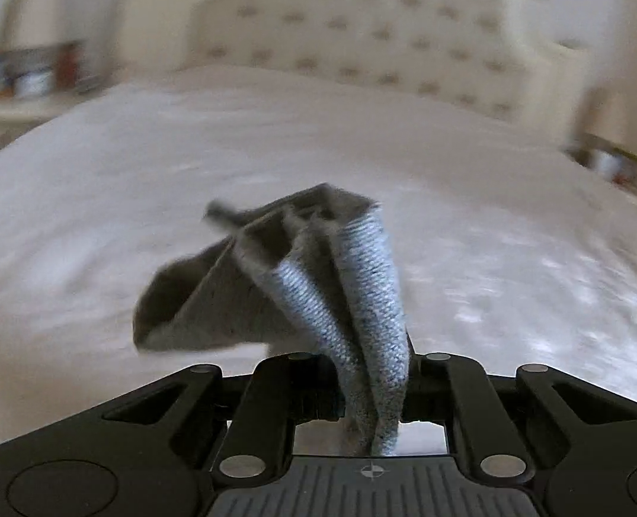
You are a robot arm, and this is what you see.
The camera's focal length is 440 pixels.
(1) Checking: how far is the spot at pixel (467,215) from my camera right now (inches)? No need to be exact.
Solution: 34 in
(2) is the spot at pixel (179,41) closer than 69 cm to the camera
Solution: no
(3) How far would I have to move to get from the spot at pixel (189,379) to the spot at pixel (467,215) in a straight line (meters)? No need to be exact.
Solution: 0.84 m
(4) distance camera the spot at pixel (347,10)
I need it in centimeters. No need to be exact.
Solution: 135 cm
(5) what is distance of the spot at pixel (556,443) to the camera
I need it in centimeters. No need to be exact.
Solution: 7 cm
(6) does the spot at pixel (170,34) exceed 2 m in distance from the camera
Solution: no
